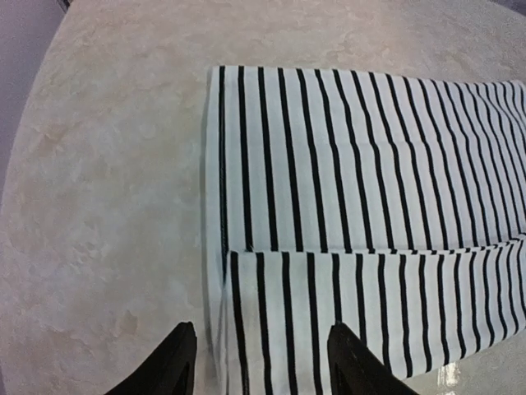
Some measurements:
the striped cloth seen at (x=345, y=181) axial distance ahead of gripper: 142 mm
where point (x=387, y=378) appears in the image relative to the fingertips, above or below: below
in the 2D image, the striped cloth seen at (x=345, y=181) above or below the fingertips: above
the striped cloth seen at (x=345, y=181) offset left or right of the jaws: 68 mm right
